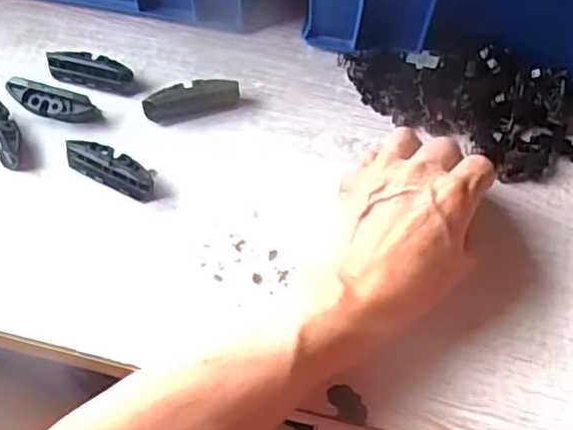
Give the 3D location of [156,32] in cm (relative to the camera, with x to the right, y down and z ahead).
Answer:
(-10.8, -15.1, 51.2)

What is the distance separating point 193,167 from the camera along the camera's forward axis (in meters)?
0.45

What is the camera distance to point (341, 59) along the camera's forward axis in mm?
495

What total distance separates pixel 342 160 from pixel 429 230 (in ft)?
0.38

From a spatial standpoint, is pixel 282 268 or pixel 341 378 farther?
pixel 282 268

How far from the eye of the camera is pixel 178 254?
1.357 ft

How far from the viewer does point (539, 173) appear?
452 millimetres

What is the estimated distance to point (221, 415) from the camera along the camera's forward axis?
30.4 cm

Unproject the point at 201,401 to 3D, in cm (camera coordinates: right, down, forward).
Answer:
(-4.2, 9.3, 30.3)

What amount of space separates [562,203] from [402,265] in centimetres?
15.6

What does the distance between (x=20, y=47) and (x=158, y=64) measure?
116mm

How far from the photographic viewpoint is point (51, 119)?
1.508ft

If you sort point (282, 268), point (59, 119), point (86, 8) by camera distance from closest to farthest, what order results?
point (282, 268)
point (59, 119)
point (86, 8)

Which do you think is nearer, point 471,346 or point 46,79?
point 471,346

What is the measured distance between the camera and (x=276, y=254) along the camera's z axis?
1.372 feet

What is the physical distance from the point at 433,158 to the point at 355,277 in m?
0.09

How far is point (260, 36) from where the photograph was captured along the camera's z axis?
1.678ft

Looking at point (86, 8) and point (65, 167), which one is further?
point (86, 8)

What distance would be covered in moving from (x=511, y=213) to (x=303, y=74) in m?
0.19

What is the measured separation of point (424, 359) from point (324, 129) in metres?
0.18

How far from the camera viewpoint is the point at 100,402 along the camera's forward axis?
11.90 inches

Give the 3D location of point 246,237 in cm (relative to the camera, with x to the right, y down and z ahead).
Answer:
(-2.7, 1.5, 42.4)

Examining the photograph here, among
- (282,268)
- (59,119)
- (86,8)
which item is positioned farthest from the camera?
(86,8)
